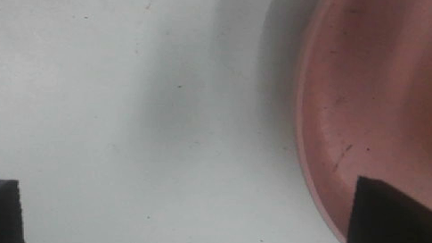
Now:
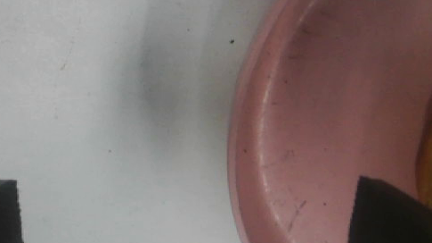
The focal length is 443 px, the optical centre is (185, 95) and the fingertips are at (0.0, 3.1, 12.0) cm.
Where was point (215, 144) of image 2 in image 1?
[273, 87]
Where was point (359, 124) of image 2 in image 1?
[405, 76]
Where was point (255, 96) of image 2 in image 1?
[318, 44]
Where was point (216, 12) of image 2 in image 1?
out of view
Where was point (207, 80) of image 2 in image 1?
[273, 29]
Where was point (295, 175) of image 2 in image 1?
[344, 120]
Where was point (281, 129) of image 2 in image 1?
[337, 76]
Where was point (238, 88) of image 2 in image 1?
[301, 36]
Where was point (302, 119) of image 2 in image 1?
[356, 68]
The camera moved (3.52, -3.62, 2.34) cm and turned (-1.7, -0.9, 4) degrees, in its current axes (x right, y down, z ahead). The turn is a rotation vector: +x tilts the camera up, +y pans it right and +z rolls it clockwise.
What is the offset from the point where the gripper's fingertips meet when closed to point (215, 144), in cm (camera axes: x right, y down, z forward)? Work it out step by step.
Same point in image 1: (273, 87)
Lens distortion: small
Without the rotation = (273, 87) rotated by (1.7, 0.9, -4) degrees = (279, 67)
Parallax in y = 67 - 144 = -77 px
Pixels from centre = 67 - 95 = -28 px
Depth = (focal length · move down - pixels from centre · move ahead) / parallax = (443 · (-3.62) - (-28) · 2.34) / (-77) = (-1603.66 - (-65.52)) / (-77) = -1538.14 / (-77) = 20.0 cm
Right of the camera = (x - centre x) · depth / focal length = (215 - 185) · 20.0 / 443 = 1.4 cm
Down from the camera = (y - centre y) · depth / focal length = (144 - 95) · 20.0 / 443 = 2.2 cm
From the fingertips = (right, down, depth) - fingertips = (1.4, 2.2, 20.0) - (0.0, 3.1, 12.0) = (1.4, -0.9, 8.0) cm
Between the fingers? no
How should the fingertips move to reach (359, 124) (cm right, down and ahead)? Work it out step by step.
Same point in image 1: (405, 76)
Lens distortion: small
Without the rotation = (405, 76) rotated by (1.7, 0.9, -4) degrees = (412, 47)
Parallax in y = 47 - 124 = -77 px
Pixels from centre = 47 - 95 = -48 px
Depth = (focal length · move down - pixels from centre · move ahead) / parallax = (443 · (-3.62) - (-48) · 2.34) / (-77) = (-1603.66 - (-112.32)) / (-77) = -1491.34 / (-77) = 19.4 cm
Right of the camera = (x - centre x) · depth / focal length = (359 - 185) · 19.4 / 443 = 7.6 cm
Down from the camera = (y - centre y) · depth / focal length = (124 - 95) · 19.4 / 443 = 1.3 cm
From the fingertips = (right, down, depth) - fingertips = (7.6, 1.3, 19.4) - (0.0, 3.1, 12.0) = (7.6, -1.8, 7.4) cm
Between the fingers? no
